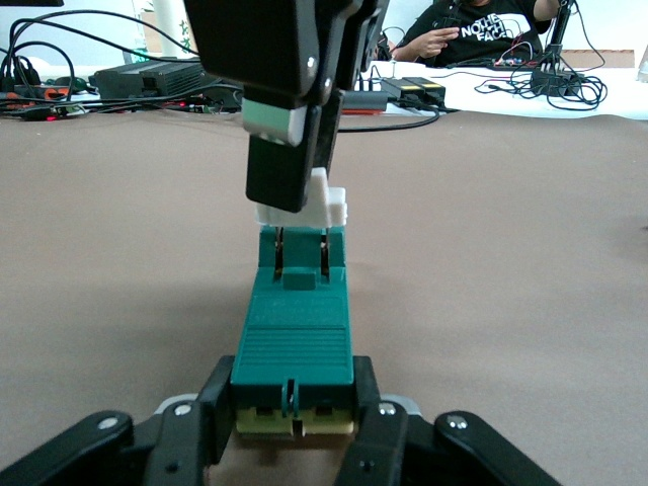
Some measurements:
Operator: How far do you reckon the spot at (560, 122) is from the spot at (389, 206) in cm? Roughly is fine. Write numbers in words.
Robot: Forty centimetres
Operator: What's the depth to the spot at (199, 369) in cm? Roughly is fine. Write numbers in words.
Robot: Eighteen centimetres
Operator: Find which of the spot at (560, 122) and the spot at (407, 82) lies farther from the camera.
Robot: The spot at (407, 82)
Operator: Estimate the distance from the camera to the spot at (33, 71). Measure in cm. Roughly is fine. Write numbers in words.
Robot: Sixty-nine centimetres
Operator: Quick check: how far is the spot at (407, 82) from the spot at (630, 305) in cm? Roughly is fine. Write numbers in words.
Robot: Sixty-one centimetres
Operator: Of the spot at (630, 305) and the spot at (556, 193), which has the smaller depth?
Robot: The spot at (630, 305)
Operator: How far is the spot at (389, 206) from me, looking through this camera in cm? Roughly is fine. Write numbers in words.
Robot: Thirty-two centimetres
